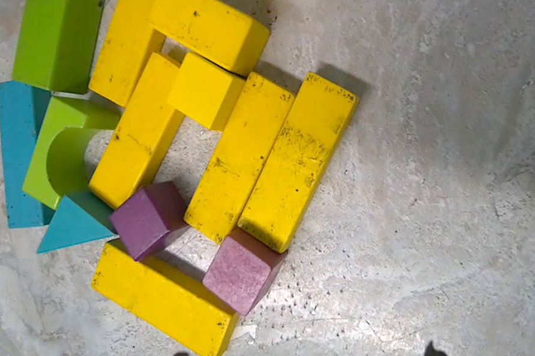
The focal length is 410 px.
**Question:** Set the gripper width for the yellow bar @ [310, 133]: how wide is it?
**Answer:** 31mm

